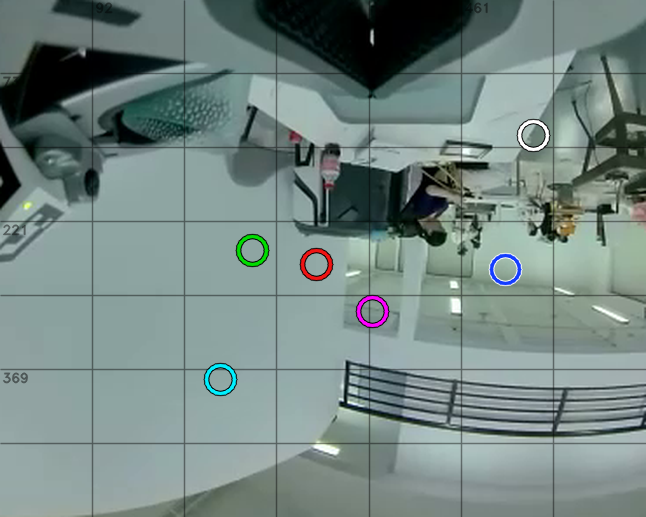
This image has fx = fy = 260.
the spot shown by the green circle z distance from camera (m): 1.88
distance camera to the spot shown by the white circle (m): 1.82
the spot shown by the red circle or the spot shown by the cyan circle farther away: spot shown by the red circle
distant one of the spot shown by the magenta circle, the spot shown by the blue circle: spot shown by the blue circle
